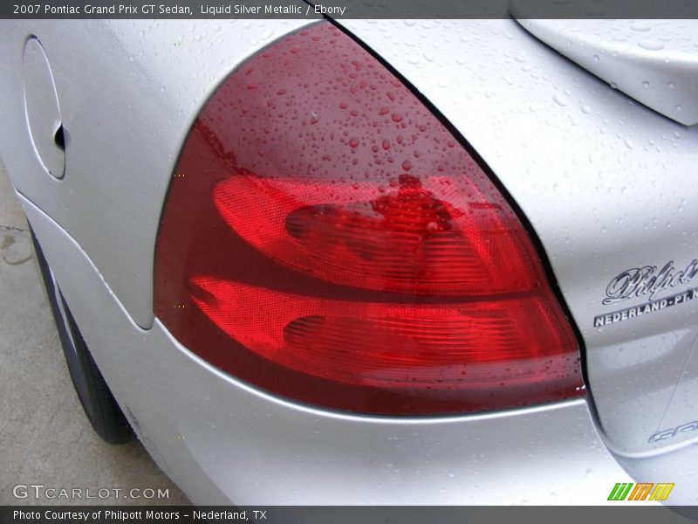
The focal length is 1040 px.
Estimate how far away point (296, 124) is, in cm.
100.2
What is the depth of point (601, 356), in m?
1.032
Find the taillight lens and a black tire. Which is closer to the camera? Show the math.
Taillight lens: pixel (351, 246), depth ≈ 99.3 cm
Black tire: pixel (84, 366), depth ≈ 156.6 cm
Compare the depths: 99.3 < 156.6
Closer: taillight lens
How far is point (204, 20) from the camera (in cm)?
109.5
